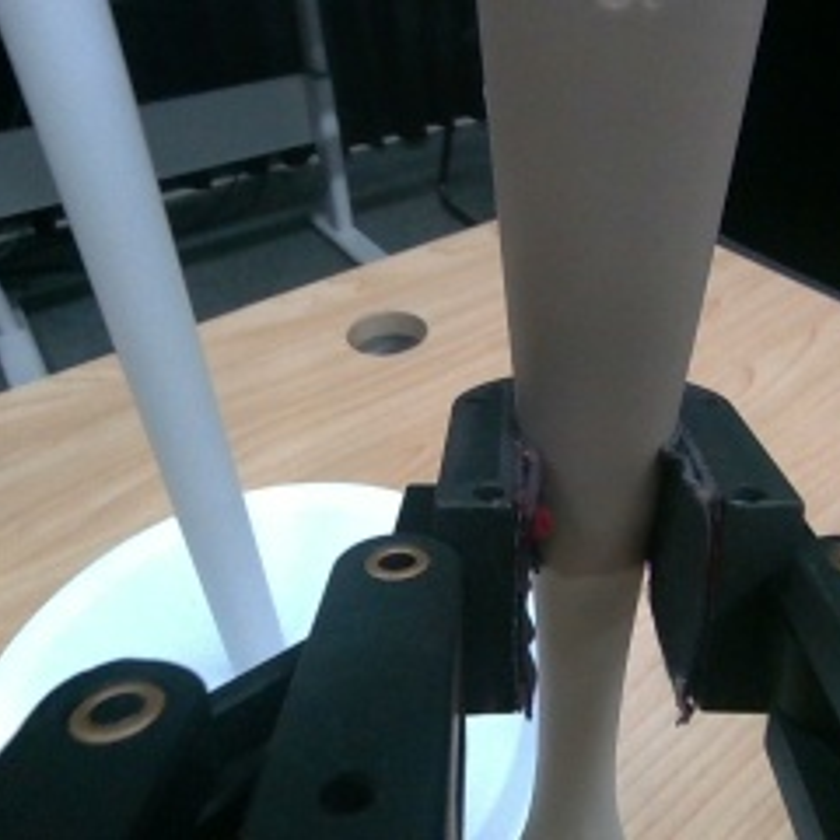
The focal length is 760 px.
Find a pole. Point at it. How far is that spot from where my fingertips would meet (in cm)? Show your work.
Where the fingertips would meet: at (582, 434), depth: about 11.2 cm
Pole: at (131, 316), depth: about 17.6 cm
Ahead = object depth - fingertip depth = 17.6 - 11.2 = 6.4 cm
Right of the fingertips: about -9.9 cm
Down from the fingertips: about -2.6 cm
Distance = sqrt(ahead^2 + right^2 + down^2) = sqrt(6.4^2 + (-9.9)^2 + (-2.6)^2) = 12.1 cm
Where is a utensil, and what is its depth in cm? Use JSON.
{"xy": [614, 264], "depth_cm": 6.9}
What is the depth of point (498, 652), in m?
0.080
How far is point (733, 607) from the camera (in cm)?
7.8
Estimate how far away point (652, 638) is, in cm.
30.3
